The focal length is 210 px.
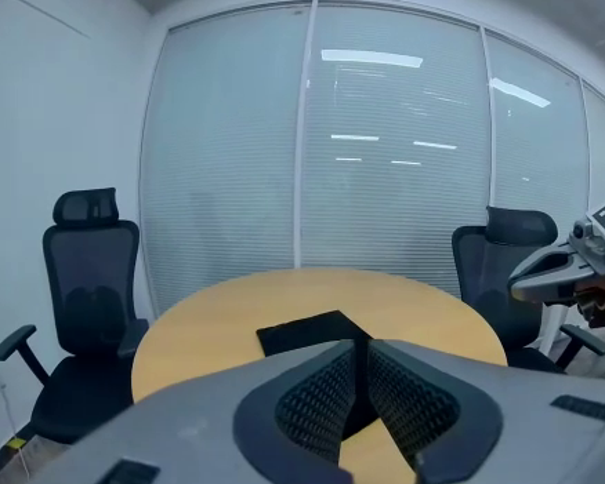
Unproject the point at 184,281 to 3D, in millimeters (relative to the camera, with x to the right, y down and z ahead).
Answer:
(-771, 254, 1323)

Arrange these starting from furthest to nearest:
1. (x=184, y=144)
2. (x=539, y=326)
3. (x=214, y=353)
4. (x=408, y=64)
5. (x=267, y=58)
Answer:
(x=184, y=144) → (x=267, y=58) → (x=408, y=64) → (x=539, y=326) → (x=214, y=353)

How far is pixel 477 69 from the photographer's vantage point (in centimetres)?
71.9

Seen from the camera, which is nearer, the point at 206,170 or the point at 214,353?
the point at 214,353

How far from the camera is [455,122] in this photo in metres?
0.825

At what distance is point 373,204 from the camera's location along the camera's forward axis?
100.2 centimetres

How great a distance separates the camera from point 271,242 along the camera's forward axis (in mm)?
1147

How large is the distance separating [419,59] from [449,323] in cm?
131.8

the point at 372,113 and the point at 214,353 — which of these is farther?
the point at 372,113

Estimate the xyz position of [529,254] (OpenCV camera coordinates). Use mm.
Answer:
(891, 56, 522)

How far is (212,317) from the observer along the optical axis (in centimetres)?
60.9

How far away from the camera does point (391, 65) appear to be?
0.844 m

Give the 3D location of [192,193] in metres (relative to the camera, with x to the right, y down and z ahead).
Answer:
(-0.648, -0.274, 1.195)

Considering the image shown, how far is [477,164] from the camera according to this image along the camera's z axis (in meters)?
0.838

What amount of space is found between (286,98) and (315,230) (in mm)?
725

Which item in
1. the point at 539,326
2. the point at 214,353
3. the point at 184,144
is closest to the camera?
the point at 214,353

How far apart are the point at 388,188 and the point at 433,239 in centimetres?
37.2

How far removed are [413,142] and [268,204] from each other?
826mm

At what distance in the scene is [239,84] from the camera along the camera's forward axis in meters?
1.029

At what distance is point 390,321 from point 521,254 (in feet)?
2.111

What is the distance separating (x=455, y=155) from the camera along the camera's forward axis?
86.0 centimetres

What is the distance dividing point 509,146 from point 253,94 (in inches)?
59.04
